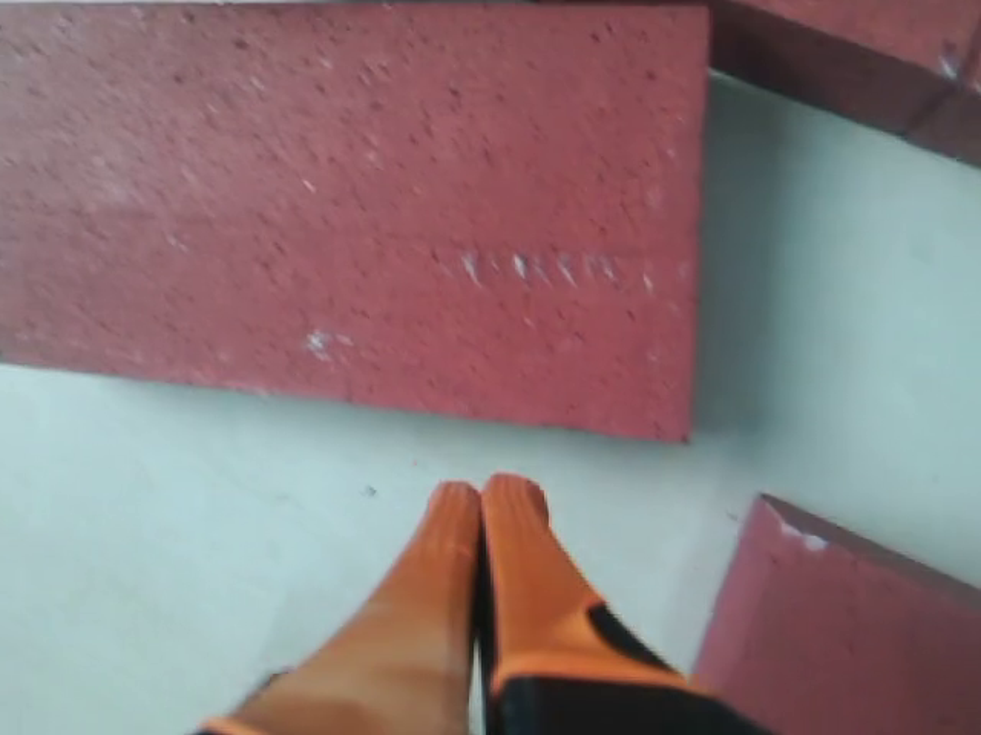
<question>right shift needed to reach the brick seen at (836,636)?</question>
<answer>yep</answer>
<question>Is the brick seen at (836,636) beyond where the jaws end up after a 3 cm advance along their pointing direction?</question>
<answer>yep</answer>
